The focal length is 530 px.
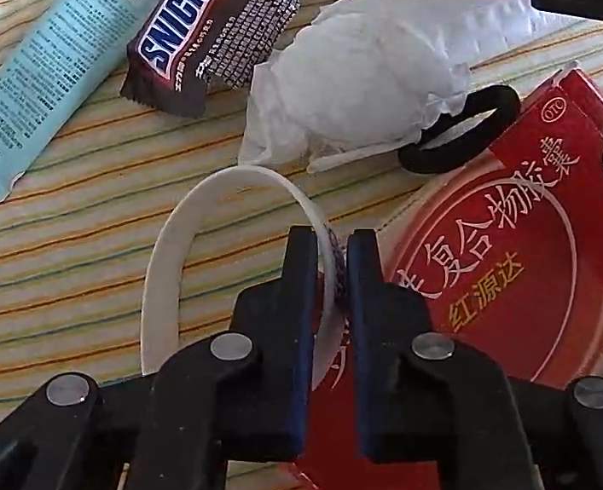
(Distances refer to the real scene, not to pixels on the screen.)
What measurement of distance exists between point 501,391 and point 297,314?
38 mm

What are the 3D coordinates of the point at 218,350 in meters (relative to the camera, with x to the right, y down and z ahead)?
(-0.013, 0.017, 0.083)

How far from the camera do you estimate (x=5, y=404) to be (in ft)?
0.457

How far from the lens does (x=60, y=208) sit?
6.20 inches

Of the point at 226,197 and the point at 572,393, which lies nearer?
the point at 572,393

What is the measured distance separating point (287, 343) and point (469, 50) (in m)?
0.134

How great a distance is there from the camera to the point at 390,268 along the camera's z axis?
137mm

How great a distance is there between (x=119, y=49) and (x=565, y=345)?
17.1 cm

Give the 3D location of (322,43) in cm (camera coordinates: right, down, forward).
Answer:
(0.6, -5.5, 13.7)

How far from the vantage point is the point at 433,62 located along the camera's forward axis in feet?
0.457

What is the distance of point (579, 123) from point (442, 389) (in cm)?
11.4

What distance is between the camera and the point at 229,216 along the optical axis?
0.160 m

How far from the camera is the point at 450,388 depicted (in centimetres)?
7.5

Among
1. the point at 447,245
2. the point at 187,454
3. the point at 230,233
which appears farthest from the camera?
the point at 230,233

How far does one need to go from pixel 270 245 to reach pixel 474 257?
2.33 inches

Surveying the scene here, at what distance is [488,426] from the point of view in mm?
67

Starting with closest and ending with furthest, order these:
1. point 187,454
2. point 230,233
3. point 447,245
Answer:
1. point 187,454
2. point 447,245
3. point 230,233

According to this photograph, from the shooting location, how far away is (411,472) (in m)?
0.126

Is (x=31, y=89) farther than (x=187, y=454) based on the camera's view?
Yes

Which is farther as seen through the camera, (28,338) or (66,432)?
(28,338)

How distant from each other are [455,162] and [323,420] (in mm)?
79

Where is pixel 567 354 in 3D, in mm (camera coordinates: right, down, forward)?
(74, 35, 135)

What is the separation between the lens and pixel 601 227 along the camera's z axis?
5.60 inches
